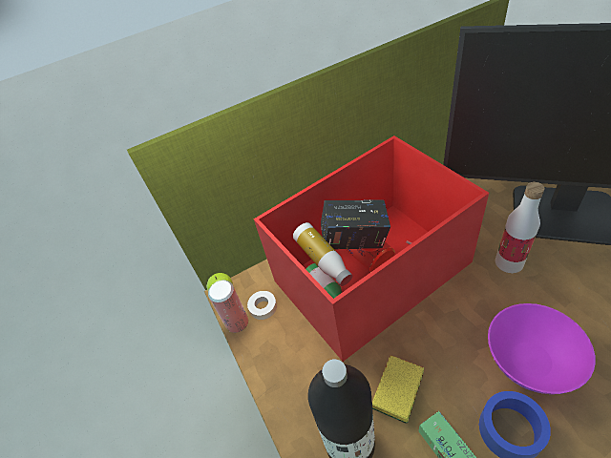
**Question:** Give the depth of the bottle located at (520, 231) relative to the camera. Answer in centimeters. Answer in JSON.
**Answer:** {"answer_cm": 84.7}

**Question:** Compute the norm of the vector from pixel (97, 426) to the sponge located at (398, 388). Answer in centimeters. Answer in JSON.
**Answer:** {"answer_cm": 148.1}

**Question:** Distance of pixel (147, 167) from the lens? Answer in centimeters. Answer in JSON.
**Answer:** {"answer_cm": 103.3}

